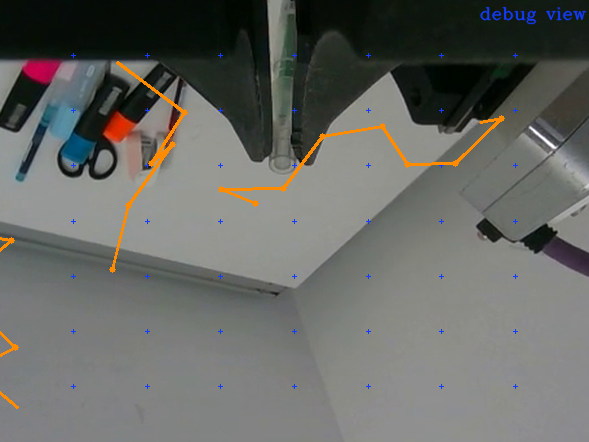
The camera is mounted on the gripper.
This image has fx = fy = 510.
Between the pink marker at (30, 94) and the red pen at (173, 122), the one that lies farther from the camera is the red pen.
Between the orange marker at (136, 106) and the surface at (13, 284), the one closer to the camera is the orange marker at (136, 106).
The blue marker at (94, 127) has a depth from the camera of 20.5 inches.
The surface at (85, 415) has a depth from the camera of 23.7 inches.
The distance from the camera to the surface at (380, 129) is 26.7 inches.
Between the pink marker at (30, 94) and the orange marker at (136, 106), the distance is 4.0 inches.
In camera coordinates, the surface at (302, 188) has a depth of 28.3 inches.
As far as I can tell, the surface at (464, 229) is 31.8 inches from the camera.
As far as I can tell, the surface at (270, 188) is 27.5 inches from the camera.
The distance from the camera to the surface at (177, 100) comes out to 21.3 inches.
